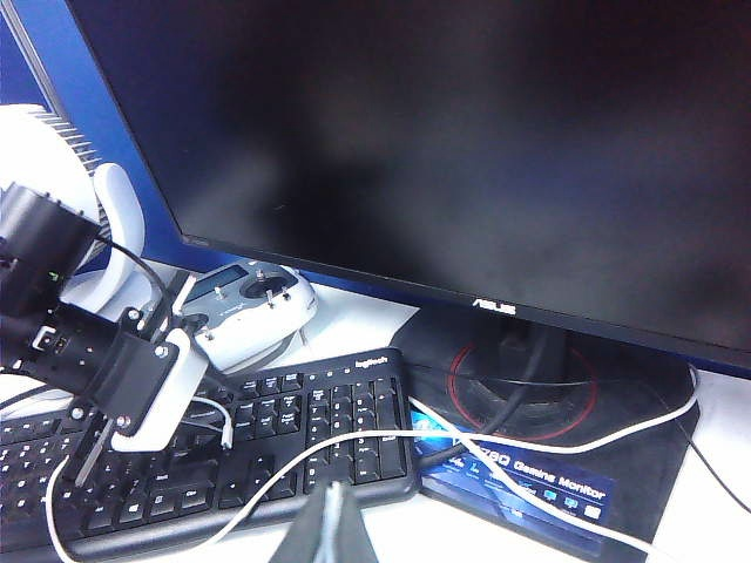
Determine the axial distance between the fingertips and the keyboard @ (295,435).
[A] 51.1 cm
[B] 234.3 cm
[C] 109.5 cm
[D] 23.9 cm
D
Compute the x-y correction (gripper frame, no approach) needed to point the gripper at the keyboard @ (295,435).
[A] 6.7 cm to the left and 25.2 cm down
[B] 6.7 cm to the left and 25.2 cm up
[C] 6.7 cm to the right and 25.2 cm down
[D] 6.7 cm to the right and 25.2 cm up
A
